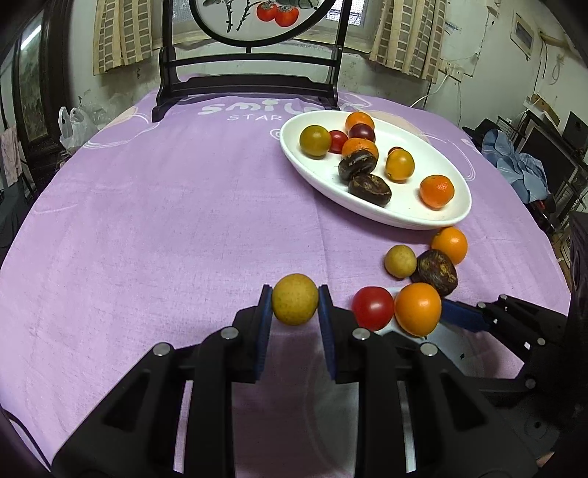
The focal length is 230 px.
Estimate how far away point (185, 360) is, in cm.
6.7
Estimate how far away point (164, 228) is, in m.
0.171
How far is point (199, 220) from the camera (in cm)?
18.2
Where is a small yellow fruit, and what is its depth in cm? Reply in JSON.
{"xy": [295, 300], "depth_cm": 10.6}
